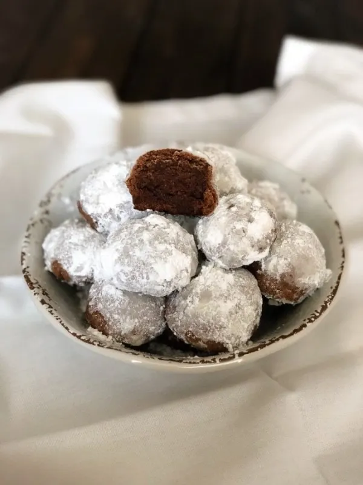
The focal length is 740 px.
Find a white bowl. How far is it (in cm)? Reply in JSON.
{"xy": [270, 330], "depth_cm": 33.6}
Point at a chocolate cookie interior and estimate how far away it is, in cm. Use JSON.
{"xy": [173, 183], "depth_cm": 32.4}
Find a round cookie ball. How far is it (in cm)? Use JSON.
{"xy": [150, 256], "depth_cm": 30.9}
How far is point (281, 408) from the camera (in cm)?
32.3
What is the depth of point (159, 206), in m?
0.328
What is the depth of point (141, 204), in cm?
32.9
